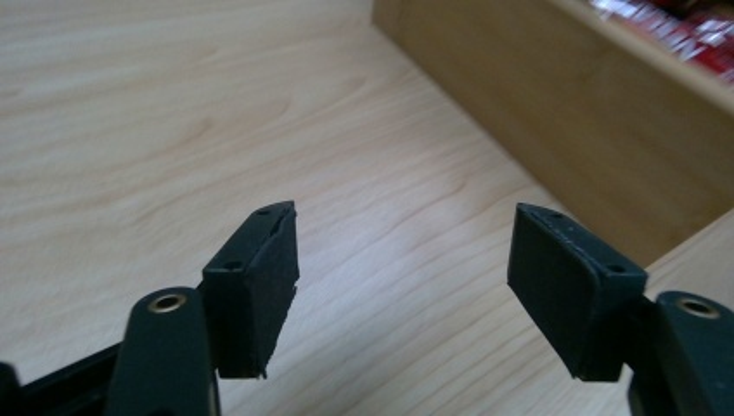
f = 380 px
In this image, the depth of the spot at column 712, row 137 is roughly 123 millimetres.
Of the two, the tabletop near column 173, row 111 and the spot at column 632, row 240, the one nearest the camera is the spot at column 632, row 240.
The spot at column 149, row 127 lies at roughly 183 millimetres from the camera.
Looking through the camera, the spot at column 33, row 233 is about 143 millimetres away.
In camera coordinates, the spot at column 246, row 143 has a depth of 185 millimetres.
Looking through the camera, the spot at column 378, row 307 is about 143 millimetres away.
